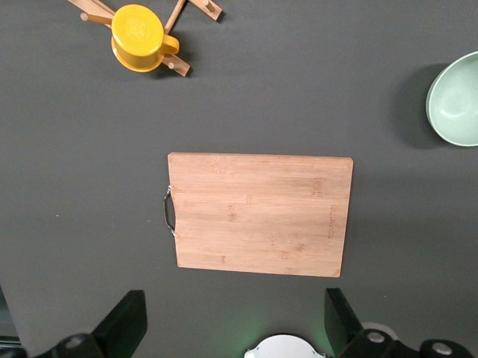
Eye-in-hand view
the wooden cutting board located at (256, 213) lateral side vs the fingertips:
right
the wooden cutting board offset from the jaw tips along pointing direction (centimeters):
41.3
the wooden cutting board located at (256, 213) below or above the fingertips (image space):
above
